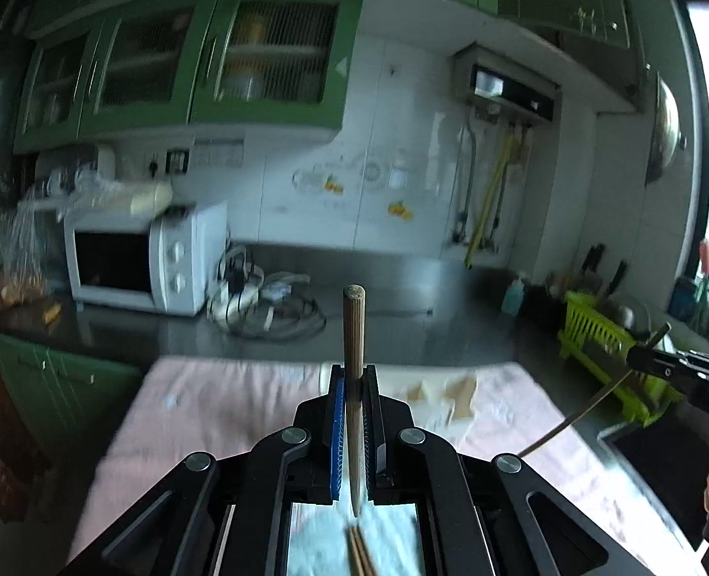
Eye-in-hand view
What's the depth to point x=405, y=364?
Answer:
It's roughly 25.8 in from the lens.
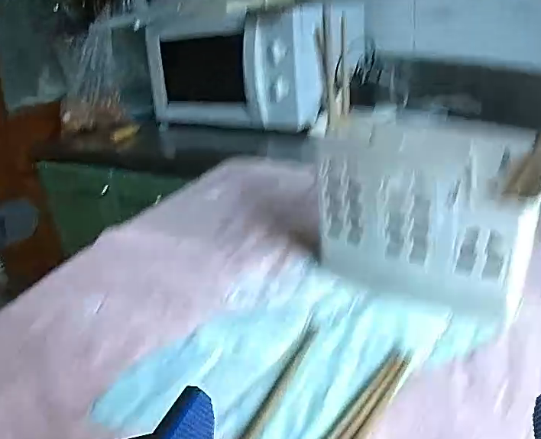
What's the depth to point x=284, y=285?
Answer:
It's roughly 17.3 in from the lens.
